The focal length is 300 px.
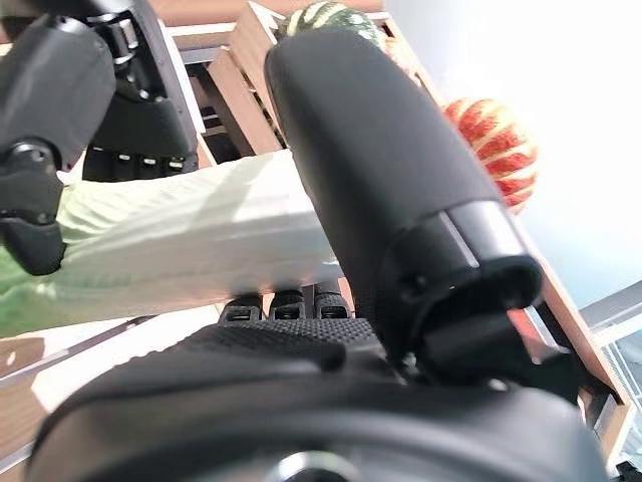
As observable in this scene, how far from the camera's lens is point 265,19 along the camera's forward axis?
30.8 centimetres

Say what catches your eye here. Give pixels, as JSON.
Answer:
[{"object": "cabbage", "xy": [192, 241]}]

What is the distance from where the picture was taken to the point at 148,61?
169 mm

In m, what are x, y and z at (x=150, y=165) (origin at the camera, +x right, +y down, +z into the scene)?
(-0.116, -0.048, 0.215)

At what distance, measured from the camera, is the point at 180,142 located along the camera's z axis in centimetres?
20.6

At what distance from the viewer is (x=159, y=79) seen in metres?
0.176

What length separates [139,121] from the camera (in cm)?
19.1

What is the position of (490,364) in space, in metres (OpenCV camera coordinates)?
(0.031, 0.023, 0.055)

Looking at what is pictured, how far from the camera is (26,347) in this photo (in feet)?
0.865

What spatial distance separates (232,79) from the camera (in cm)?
34.0

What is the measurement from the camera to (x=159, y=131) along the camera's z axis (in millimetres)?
197
